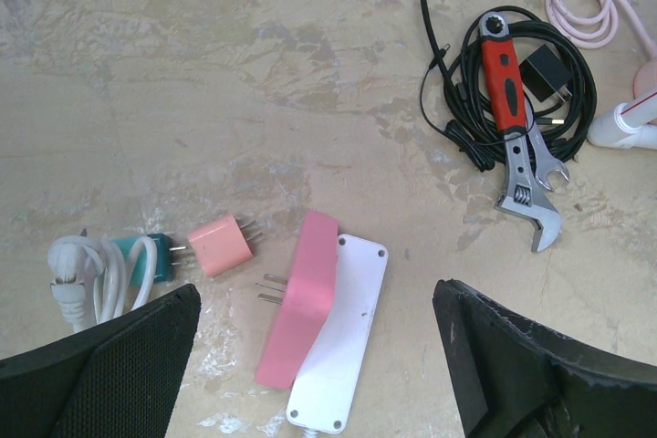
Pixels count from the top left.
Tell me whether the pink block at (305, 309) sits left of the fingers. Reply YES or NO.

YES

What is the depth value of the pink block at (305, 309)?

24.3 cm

